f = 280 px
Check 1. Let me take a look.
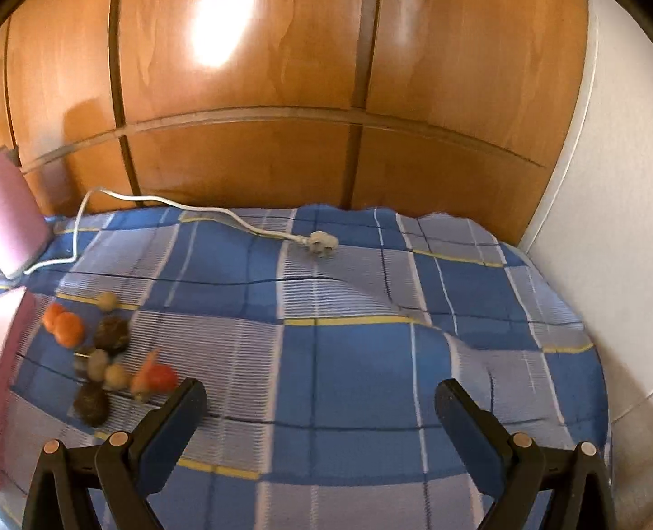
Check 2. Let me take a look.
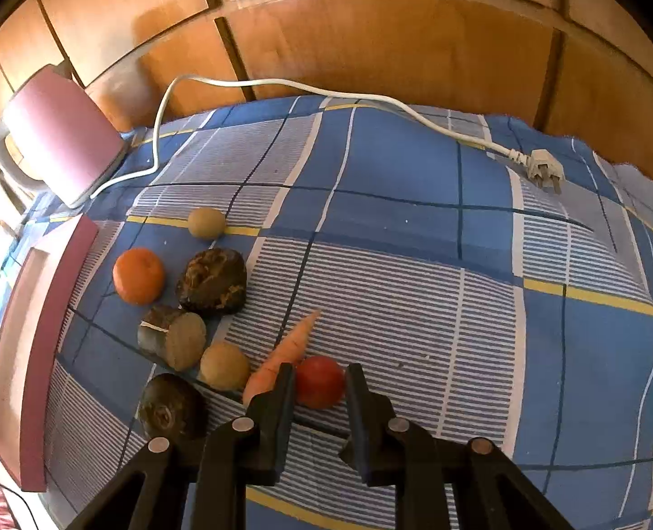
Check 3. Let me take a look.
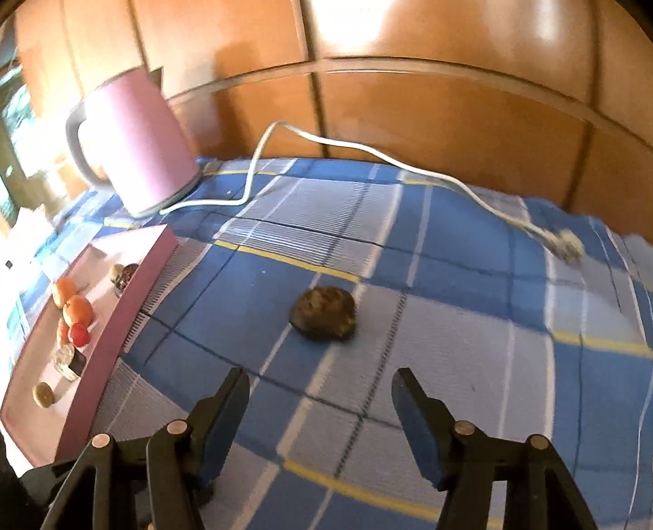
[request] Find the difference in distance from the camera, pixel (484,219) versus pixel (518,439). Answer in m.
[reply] 0.124 m
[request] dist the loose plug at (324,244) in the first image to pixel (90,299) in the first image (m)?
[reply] 0.325 m
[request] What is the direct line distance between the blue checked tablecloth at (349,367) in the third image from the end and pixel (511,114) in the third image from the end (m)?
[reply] 0.458 m
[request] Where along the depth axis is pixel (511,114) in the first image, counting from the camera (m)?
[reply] 0.332 m
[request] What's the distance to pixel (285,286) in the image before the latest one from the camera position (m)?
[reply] 0.167 m
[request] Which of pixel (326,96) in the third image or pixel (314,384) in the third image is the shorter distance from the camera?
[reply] Pixel (314,384) in the third image
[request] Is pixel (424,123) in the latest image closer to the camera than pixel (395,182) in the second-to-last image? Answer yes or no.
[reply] No
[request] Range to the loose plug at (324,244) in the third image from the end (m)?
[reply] 0.350 m
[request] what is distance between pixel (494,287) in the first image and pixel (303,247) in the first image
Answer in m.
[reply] 0.279 m
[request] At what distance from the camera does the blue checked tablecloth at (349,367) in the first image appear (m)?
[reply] 0.248 m
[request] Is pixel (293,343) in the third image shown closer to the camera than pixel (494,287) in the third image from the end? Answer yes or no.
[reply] Yes
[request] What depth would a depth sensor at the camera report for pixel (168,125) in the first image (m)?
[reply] 0.355 m
